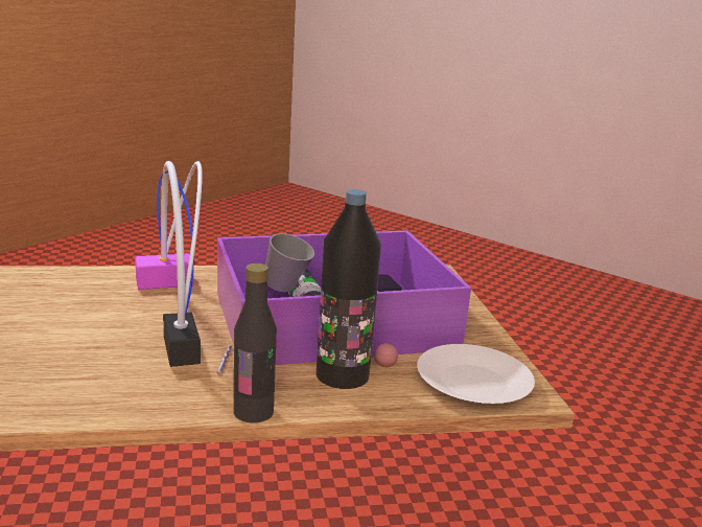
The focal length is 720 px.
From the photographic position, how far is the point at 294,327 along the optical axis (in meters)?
1.17

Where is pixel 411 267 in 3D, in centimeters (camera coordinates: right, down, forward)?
(12.4, 0.8, 148.6)

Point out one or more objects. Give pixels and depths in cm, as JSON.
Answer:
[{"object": "plate", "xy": [475, 373], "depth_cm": 120.5}, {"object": "bottle", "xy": [255, 351], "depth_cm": 98.8}, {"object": "ball", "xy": [385, 354], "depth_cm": 118.8}]

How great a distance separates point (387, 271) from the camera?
5.007 ft

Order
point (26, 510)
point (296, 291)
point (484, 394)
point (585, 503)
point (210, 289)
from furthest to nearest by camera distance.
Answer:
1. point (585, 503)
2. point (26, 510)
3. point (210, 289)
4. point (296, 291)
5. point (484, 394)

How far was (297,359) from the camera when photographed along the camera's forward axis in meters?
1.20

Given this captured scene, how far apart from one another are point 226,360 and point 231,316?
0.10 m

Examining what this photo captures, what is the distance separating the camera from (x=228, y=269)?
126.1 cm

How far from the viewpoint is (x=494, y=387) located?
1169 millimetres

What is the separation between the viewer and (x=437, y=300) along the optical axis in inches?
48.70

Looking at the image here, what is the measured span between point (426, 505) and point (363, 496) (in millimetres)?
183

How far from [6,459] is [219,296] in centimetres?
115.3

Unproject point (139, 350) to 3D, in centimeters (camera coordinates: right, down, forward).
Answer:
(-35.9, 14.8, 119.9)

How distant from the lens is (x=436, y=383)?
1151 mm

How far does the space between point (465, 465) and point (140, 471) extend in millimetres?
987

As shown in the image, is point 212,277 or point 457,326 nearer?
point 457,326

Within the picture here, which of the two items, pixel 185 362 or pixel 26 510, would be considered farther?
pixel 26 510

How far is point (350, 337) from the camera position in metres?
1.10
